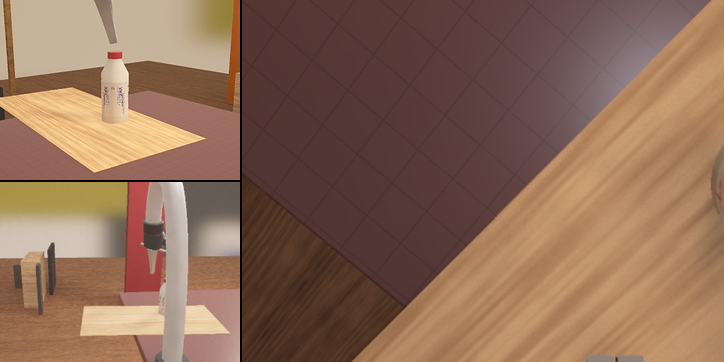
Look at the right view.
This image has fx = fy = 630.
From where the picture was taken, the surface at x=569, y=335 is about 27.2 cm away.
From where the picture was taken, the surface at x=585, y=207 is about 26.1 cm away.
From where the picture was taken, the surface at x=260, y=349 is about 129.1 cm away.
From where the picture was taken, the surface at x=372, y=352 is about 29.4 cm away.
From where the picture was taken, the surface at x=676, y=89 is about 24.5 cm away.
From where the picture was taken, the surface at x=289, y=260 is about 124.4 cm away.
